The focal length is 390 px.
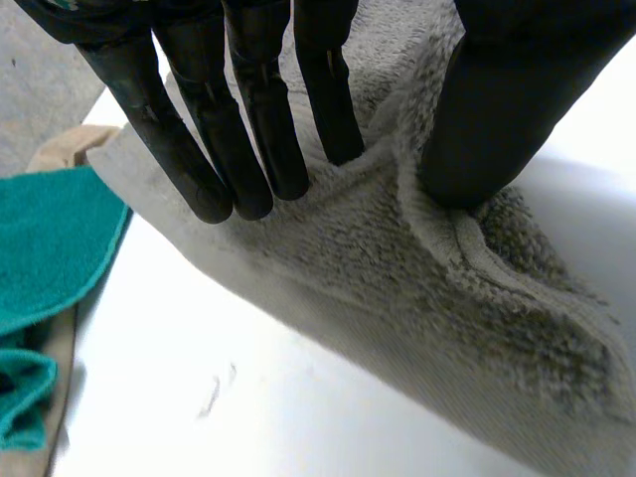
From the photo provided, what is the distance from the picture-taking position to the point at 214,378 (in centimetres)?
15.3

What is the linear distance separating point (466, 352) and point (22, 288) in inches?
10.64

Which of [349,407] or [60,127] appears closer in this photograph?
[349,407]

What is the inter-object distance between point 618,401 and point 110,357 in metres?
0.218

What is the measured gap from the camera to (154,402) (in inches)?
6.66

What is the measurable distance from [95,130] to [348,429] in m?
0.429

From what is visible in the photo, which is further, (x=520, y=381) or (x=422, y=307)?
(x=422, y=307)

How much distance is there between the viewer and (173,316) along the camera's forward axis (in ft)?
0.622

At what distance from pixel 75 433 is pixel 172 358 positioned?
77 mm

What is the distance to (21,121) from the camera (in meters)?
0.536

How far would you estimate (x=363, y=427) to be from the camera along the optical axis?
0.109 m

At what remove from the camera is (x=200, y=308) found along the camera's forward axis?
7.04 inches

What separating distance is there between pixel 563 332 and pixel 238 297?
118mm

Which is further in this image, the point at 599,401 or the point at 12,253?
the point at 12,253

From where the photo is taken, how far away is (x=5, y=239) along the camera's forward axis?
0.966 ft

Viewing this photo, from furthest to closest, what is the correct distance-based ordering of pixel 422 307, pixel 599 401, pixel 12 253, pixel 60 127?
pixel 60 127 > pixel 12 253 > pixel 422 307 > pixel 599 401

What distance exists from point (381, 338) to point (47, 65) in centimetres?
63.0

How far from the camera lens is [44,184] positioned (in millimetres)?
350

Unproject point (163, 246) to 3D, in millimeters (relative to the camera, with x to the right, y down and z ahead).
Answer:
(-90, 3, 227)

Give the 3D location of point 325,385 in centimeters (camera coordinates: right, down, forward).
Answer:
(0.2, 4.5, 12.2)

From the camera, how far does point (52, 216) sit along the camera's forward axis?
0.311 meters

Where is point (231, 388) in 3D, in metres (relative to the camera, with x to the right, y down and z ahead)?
(-0.033, 0.055, 0.146)

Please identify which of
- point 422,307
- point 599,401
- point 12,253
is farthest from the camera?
point 12,253
